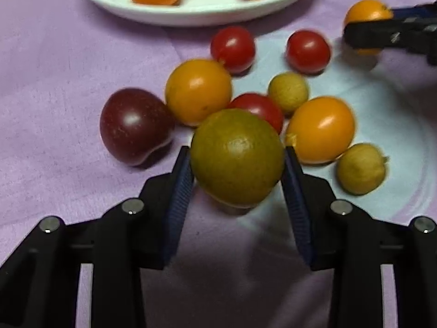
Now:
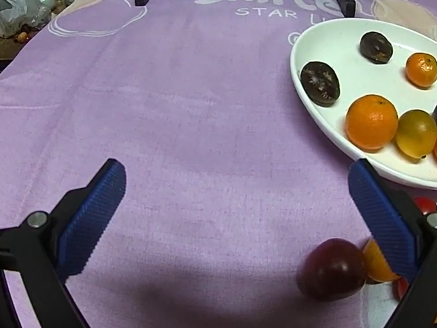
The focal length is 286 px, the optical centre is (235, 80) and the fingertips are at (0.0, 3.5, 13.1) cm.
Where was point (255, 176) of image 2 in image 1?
[55, 74]
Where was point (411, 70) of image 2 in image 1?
out of view
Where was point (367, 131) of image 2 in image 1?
out of view
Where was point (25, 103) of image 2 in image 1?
out of view
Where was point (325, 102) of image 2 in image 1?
out of view
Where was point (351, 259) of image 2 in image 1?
[144, 105]
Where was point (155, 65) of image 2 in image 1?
out of view
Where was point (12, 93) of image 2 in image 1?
out of view
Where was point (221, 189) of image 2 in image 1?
[29, 97]
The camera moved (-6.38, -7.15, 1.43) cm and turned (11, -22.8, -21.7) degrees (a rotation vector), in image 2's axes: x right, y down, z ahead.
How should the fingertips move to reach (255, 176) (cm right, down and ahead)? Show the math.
Same point in image 1: (55, 74)
Lens distortion: too large to triangulate
Depth ≈ 20.2 cm
Right of the camera ≈ 1.4 cm
Down from the camera ≈ 7.1 cm
From the fingertips = (right, down, depth) - fingertips = (1.4, 7.1, 20.2) - (0.0, 3.5, 13.1) = (1.4, 3.6, 7.1) cm
Between the fingers? no
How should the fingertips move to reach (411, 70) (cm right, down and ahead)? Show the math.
Same point in image 1: out of view, so can't triangulate
Depth ≈ 28.1 cm
Right of the camera ≈ 20.0 cm
Down from the camera ≈ -1.2 cm
From the fingertips = (right, down, depth) - fingertips = (20.0, -1.2, 28.1) - (0.0, 3.5, 13.1) = (20.0, -4.7, 15.0) cm
Between the fingers? no
